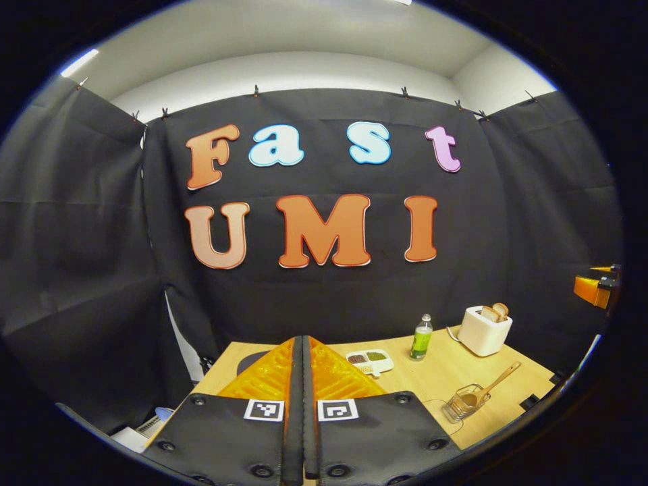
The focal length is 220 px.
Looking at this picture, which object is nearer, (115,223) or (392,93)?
(115,223)

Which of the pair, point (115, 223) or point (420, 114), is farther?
point (420, 114)

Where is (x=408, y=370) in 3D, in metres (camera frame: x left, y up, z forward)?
(-0.308, -0.491, 0.582)

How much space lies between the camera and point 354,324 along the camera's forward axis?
0.886 metres

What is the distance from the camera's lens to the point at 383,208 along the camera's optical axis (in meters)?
0.855

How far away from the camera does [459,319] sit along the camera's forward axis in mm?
893

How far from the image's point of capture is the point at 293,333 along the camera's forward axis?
0.893 m

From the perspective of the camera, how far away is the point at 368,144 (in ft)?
2.744

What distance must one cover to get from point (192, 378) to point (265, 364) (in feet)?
4.785

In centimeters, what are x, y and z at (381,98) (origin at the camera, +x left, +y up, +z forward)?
(-31.7, 82.5, 82.8)

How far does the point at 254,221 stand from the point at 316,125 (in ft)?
1.832

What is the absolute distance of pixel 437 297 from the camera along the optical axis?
0.885 meters

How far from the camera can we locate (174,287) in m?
0.898

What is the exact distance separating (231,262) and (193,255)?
239 mm

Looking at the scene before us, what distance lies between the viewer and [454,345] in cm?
68.4

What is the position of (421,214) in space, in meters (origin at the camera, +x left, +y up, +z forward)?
(-0.425, 0.137, 0.861)

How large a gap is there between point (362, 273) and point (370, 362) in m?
0.409

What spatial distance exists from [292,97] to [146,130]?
0.867m

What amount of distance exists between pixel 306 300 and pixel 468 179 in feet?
3.351

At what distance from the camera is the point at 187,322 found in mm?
925
